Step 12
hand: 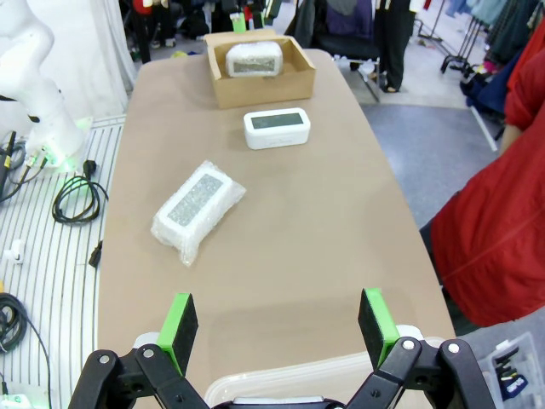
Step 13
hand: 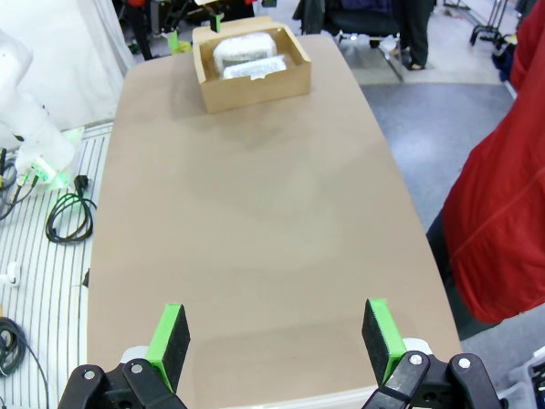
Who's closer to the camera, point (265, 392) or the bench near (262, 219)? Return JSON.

{"answer": "point (265, 392)"}

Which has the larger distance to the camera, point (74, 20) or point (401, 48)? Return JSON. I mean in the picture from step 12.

{"answer": "point (401, 48)"}

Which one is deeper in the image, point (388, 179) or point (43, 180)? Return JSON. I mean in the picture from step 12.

{"answer": "point (43, 180)"}

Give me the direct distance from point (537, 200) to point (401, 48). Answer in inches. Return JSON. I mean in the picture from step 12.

{"answer_in": 84.6}

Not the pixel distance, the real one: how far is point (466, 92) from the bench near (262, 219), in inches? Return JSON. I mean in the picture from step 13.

{"answer_in": 91.6}

